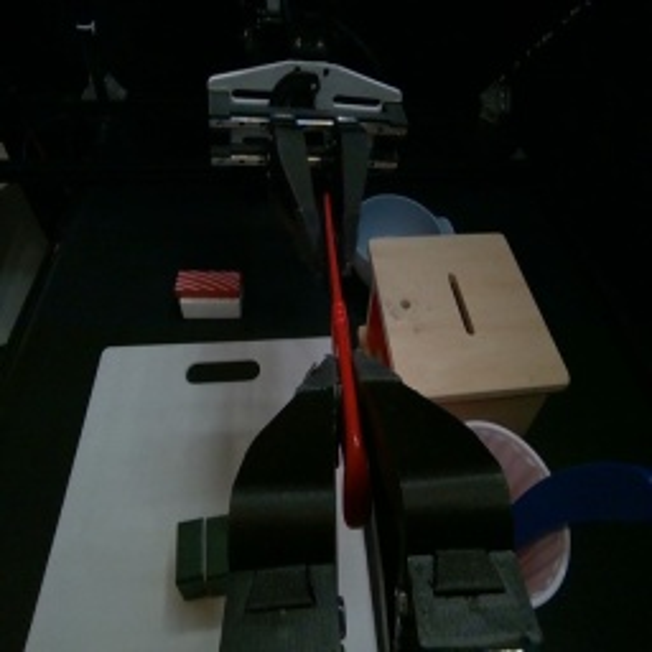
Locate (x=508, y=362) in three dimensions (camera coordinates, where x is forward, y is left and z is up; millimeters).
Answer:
(346, -156, -24)

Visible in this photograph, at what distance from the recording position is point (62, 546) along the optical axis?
0.343m

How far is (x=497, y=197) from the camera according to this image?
671mm

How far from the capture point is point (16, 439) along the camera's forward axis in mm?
390

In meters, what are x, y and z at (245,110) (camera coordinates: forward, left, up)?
(0.247, 0.052, 0.101)

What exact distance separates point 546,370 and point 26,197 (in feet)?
5.228

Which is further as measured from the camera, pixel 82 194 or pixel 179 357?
pixel 82 194

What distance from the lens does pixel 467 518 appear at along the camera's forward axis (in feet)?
0.224

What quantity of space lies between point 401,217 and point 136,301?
1.183 feet

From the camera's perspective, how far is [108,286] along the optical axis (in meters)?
0.505

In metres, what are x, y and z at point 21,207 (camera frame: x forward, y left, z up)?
(1.337, 1.042, 0.303)

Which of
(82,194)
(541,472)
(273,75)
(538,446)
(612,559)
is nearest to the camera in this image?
(273,75)

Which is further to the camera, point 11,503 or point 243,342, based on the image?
point 243,342

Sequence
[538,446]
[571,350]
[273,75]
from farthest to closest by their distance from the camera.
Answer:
[571,350], [538,446], [273,75]

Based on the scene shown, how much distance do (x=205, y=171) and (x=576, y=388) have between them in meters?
0.574

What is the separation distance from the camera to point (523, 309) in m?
0.378

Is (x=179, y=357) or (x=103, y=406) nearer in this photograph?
(x=103, y=406)

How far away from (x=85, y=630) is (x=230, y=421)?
6.85 inches

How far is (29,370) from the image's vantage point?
43.2cm

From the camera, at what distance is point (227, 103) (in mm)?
246

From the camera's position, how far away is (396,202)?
55.6cm

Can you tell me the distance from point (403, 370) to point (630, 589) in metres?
0.260

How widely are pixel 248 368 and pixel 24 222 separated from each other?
1327mm
